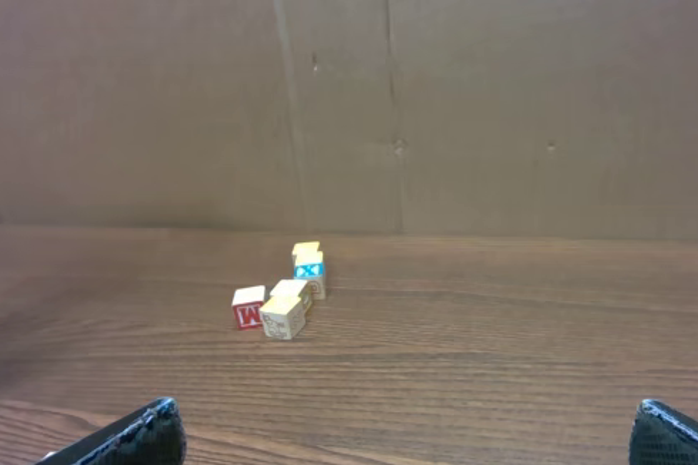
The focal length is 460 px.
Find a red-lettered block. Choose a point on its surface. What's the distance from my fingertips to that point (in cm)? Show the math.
Where the fingertips would meet: at (403, 424), depth: about 9.5 cm
Red-lettered block: at (249, 305), depth: about 45.5 cm
Ahead = object depth - fingertip depth = 45.5 - 9.5 = 36.0 cm
Right of the fingertips: about -15.2 cm
Down from the fingertips: about 1.5 cm
Straight-line distance = sqrt(ahead^2 + right^2 + down^2) = sqrt(36.0^2 + (-15.2)^2 + 1.5^2) = 39.1 cm
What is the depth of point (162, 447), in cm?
8.7
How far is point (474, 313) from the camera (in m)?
0.463
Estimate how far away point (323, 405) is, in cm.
36.1
